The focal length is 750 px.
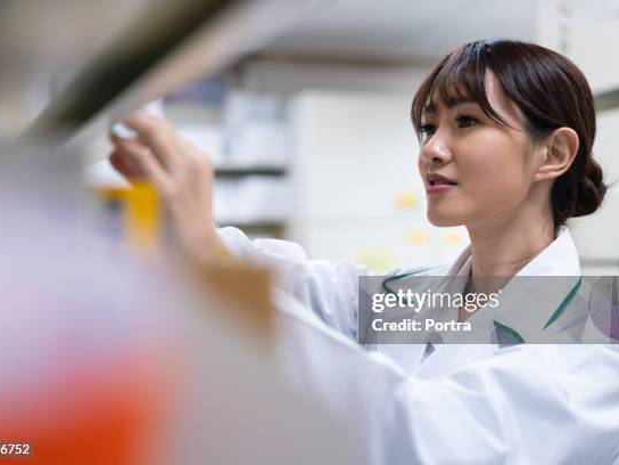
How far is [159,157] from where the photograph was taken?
1.31 feet

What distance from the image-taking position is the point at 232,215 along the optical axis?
11.4 ft

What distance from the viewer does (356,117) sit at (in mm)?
3599

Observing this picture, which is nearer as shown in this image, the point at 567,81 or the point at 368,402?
the point at 368,402

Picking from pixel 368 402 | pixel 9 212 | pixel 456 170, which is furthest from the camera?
pixel 456 170

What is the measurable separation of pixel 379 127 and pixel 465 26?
659 millimetres

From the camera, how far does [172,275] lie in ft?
1.02

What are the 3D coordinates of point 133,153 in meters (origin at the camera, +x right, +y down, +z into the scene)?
(-0.09, -0.04, 0.38)

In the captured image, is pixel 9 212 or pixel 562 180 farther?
pixel 562 180

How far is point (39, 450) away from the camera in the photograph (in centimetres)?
31

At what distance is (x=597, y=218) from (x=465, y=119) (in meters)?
0.94

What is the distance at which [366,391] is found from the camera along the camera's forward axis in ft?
1.53

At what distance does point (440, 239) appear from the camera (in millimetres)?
3577

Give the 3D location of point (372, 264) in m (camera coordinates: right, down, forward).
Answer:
(0.26, 0.14, 3.14)

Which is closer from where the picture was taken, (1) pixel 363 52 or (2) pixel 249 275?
(2) pixel 249 275

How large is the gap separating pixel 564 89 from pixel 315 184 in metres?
2.75

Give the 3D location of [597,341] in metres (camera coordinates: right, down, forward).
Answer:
(0.29, 0.11, 0.76)

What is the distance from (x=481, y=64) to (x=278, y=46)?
10.6 feet

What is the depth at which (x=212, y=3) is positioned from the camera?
0.24 meters

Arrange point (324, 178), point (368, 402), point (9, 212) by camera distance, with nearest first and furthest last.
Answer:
point (9, 212) → point (368, 402) → point (324, 178)

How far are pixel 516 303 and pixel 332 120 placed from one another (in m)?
2.85

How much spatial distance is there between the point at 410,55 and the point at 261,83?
84 cm

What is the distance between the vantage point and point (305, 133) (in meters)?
3.53
